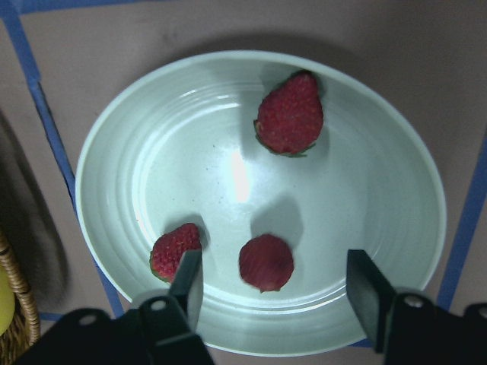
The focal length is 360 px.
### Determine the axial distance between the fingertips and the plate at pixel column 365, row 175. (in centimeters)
3.2 centimeters

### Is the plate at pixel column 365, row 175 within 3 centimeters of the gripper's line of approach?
No

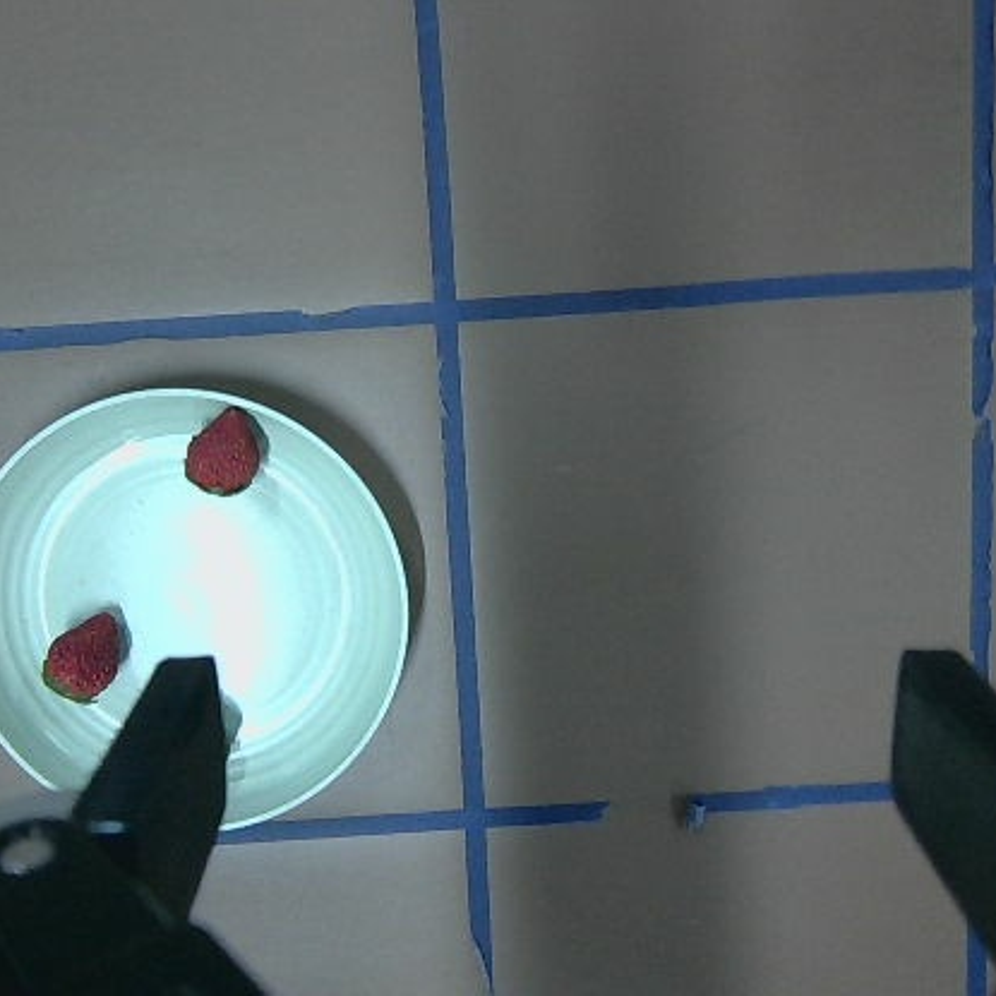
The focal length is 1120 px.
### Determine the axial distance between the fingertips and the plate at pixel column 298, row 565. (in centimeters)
32.7 centimeters

